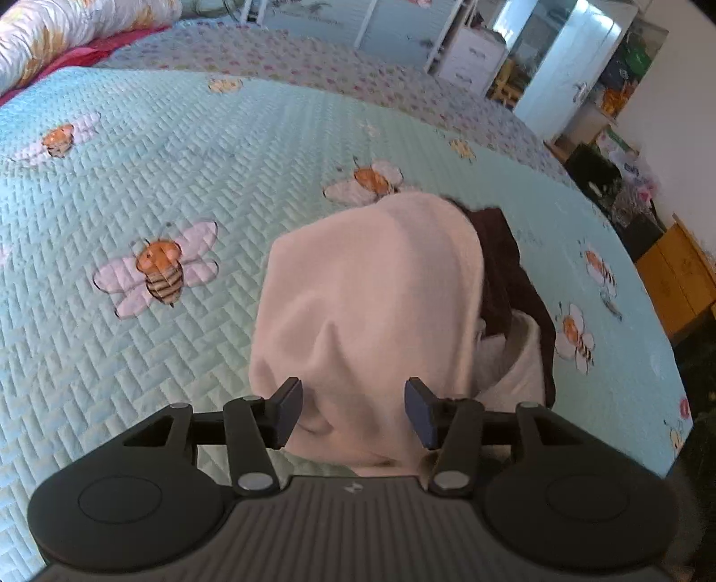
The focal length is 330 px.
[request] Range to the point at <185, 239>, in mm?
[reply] 317
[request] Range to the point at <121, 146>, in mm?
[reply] 368
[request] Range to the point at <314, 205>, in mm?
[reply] 405
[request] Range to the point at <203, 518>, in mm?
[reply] 47
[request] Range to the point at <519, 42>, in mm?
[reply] 2484
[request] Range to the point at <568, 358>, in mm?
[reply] 400
